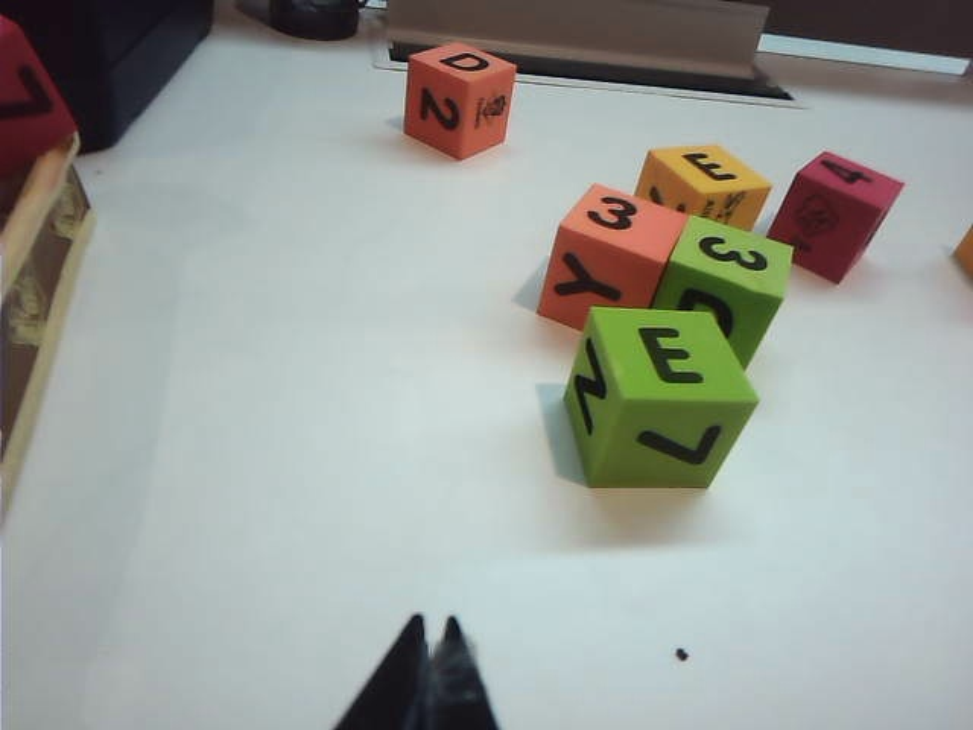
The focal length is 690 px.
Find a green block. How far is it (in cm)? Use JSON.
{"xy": [660, 399], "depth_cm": 23.5}
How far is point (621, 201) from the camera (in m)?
0.335
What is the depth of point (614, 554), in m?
0.244
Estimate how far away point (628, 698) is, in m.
0.207
